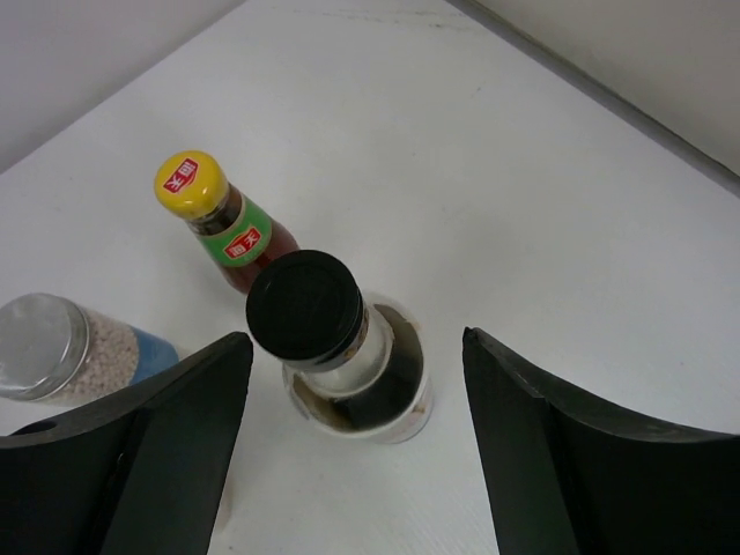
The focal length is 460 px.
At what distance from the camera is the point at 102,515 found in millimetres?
70

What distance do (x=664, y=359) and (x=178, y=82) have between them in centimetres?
53.9

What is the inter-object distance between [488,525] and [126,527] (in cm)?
29.4

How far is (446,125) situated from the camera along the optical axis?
0.433m

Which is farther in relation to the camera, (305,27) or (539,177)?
(305,27)

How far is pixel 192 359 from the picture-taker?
4.66 inches

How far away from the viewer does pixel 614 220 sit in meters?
0.379

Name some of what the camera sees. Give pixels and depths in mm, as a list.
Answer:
- black cap [304, 306]: 122 mm

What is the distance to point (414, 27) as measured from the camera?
1.589 feet

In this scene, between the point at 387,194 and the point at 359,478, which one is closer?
the point at 359,478

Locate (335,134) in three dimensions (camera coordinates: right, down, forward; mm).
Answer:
(-35, -143, 446)

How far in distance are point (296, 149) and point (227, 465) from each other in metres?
0.365

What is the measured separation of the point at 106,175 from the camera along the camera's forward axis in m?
0.467

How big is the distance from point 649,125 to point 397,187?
0.776ft

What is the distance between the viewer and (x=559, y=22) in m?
0.432

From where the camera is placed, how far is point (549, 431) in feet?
0.258

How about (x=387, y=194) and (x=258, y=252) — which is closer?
(x=258, y=252)

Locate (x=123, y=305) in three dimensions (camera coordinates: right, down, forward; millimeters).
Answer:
(-225, 23, 410)
